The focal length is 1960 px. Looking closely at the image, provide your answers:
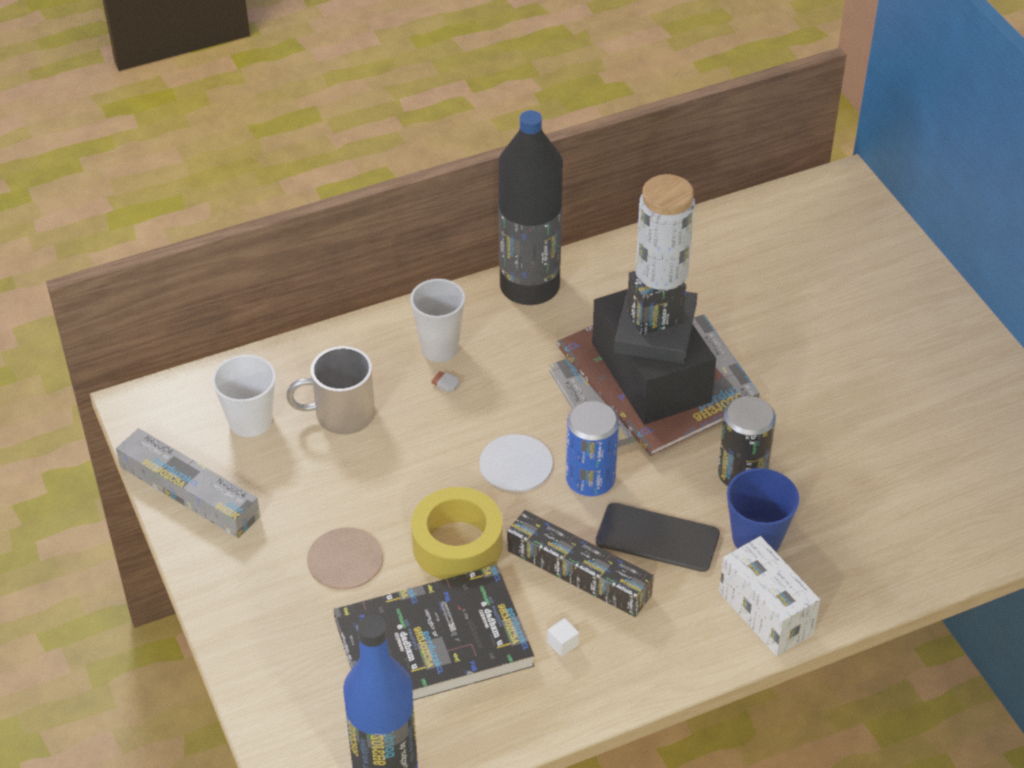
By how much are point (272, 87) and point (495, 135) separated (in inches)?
19.84

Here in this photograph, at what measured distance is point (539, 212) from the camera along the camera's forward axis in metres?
2.671

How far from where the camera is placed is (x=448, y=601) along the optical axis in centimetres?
242.3

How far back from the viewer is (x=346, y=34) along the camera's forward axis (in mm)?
4311

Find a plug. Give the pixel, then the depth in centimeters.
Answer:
(446, 381), 268.6 centimeters

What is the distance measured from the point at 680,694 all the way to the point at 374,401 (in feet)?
2.019

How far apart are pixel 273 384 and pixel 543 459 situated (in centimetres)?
37.1

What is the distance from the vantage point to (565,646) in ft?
7.826

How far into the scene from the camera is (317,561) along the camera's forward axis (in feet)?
8.168

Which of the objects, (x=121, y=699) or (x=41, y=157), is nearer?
(x=121, y=699)

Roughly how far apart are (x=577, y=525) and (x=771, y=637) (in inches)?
11.90

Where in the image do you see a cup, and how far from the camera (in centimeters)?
(761, 506), 252.1 centimeters

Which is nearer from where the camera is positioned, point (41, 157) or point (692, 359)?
point (692, 359)

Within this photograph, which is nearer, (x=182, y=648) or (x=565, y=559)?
(x=565, y=559)

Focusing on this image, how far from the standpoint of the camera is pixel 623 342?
2.566m

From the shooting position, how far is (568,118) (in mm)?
4116

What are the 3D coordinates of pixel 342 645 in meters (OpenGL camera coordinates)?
(-0.209, -0.322, -2.408)

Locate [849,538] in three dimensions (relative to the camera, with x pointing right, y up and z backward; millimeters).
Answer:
(434, -199, -2517)

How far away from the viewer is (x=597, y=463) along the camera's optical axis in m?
2.510
